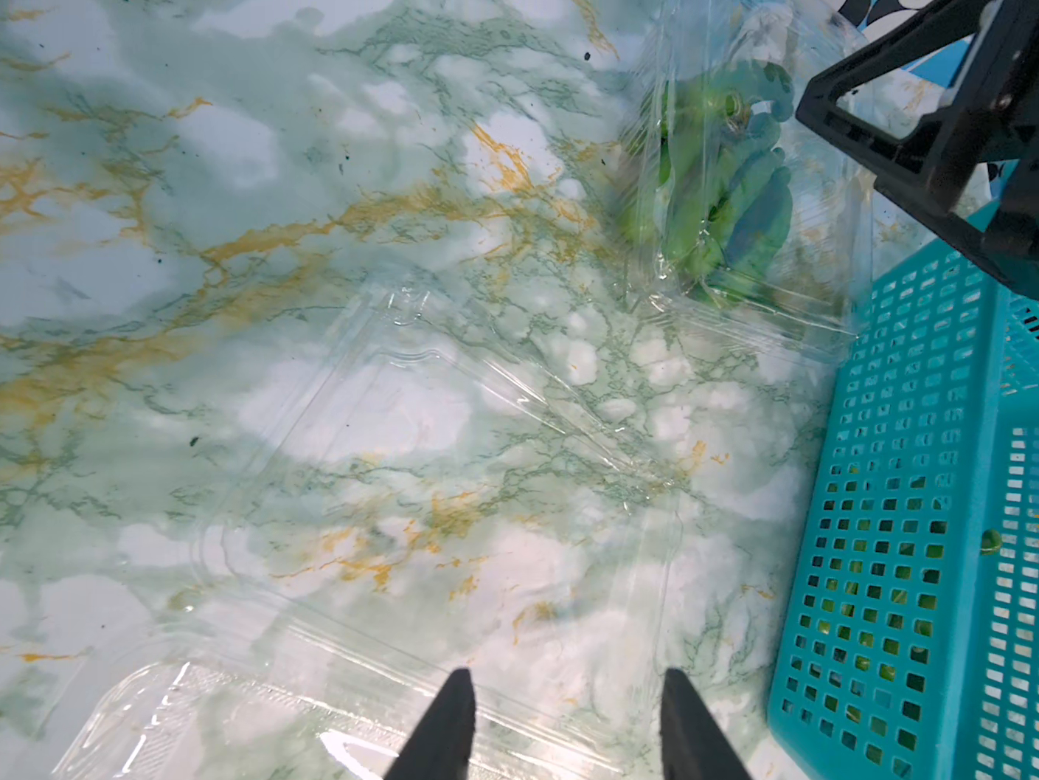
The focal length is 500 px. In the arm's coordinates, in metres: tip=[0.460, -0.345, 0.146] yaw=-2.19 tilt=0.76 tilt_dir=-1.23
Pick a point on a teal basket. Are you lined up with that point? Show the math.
Teal basket: pixel (984, 693)
Going straight down, the gripper lands at: (414, 588)
Gap right in the image ≈ 0.403 m
Gap up in the image ≈ -0.103 m
Image right, in the arm's axes = (cos(yaw), sin(yaw)) = (cos(-2.19), sin(-2.19)) = (-0.580, -0.814)
Image up, in the arm's axes = (-sin(yaw), cos(yaw)) = (0.814, -0.580)
Move = gap right · image right + gap up · image up = 0.403 · (-0.580, -0.814) + (-0.103) · (0.814, -0.580) = (-0.318, -0.268) m
Target = tip + move = (0.460, -0.345) + (-0.318, -0.268) = (0.142, -0.613) m
Length of the move = √((-0.318)² + (-0.268)²) = 0.416 m
Lined up (within 0.02 m)? 0.416 ≥ 0.02, so no
